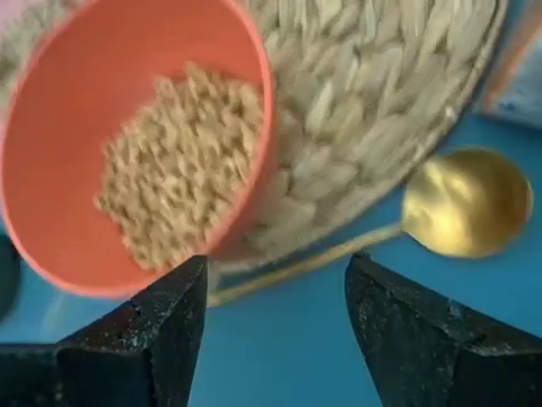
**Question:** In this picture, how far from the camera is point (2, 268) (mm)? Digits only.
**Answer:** 267

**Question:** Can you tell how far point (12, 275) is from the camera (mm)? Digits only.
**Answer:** 274

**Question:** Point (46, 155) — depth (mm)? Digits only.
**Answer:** 189

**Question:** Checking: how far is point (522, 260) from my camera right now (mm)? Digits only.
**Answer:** 171

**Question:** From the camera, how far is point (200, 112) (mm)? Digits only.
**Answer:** 186

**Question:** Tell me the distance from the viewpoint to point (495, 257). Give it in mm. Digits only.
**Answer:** 174

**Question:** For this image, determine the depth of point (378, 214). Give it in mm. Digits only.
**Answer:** 194

